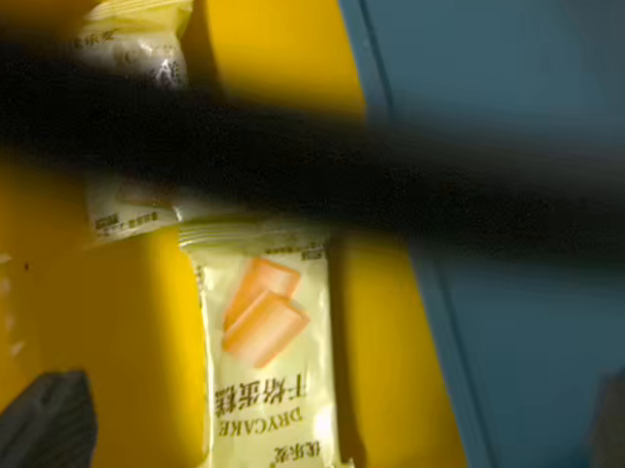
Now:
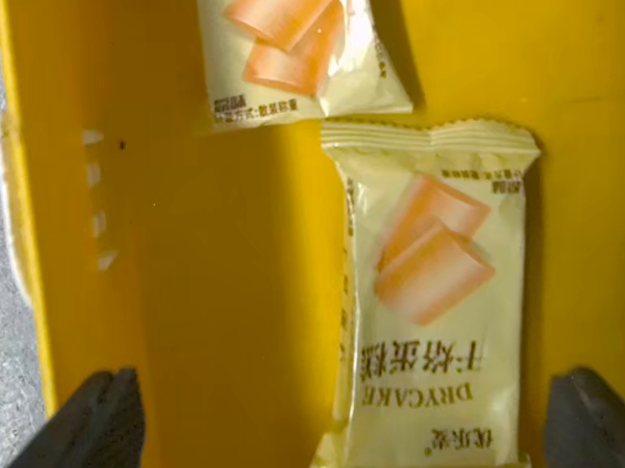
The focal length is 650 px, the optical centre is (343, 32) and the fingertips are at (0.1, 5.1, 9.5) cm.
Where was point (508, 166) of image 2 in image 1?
[313, 240]
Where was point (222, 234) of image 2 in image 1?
[108, 324]
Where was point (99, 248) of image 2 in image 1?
[11, 339]
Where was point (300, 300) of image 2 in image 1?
[170, 366]
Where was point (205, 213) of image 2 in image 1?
[95, 309]
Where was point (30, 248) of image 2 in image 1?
out of view
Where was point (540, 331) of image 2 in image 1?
[349, 359]
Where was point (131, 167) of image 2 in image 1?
[33, 278]
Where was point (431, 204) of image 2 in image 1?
[259, 275]
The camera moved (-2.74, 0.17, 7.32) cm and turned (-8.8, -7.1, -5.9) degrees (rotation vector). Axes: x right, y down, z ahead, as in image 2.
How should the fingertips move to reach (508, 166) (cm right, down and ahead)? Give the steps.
In image 1: (313, 240)
Lens distortion: small
With the camera's turn undone = (313, 240) rotated by (8.8, 7.1, 5.9) degrees = (378, 134)
Disparity in x = 378 - 508 = -130 px
Pixels from centre = 378 - 343 = 35 px
Depth = (focal length * move right - pixels from centre * move ahead) / disparity = (650 * (-2.74) - 35 * 7.32) / (-130) = (-1781 - 256.2) / (-130) = -2037.2 / (-130) = 15.7 cm
Right of the camera: about 4.0 cm
Down from the camera: about 3.0 cm
Offset = (right, down, depth) - fingertips = (4.0, 3.0, 15.7) - (0.1, 5.1, 9.5) = (3.9, -2.1, 6.2) cm
Is that point where the fingertips would close? no
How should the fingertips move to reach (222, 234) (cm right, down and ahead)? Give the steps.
In image 1: (108, 324)
Lens distortion: small, but non-square pixels can throw off triangulation
Depth: about 16.2 cm
Right of the camera: about -3.0 cm
Down from the camera: about 4.7 cm
Offset = (right, down, depth) - fingertips = (-3.0, 4.7, 16.2) - (0.1, 5.1, 9.5) = (-3.1, -0.4, 6.7) cm
Is that point where the fingertips would close? no
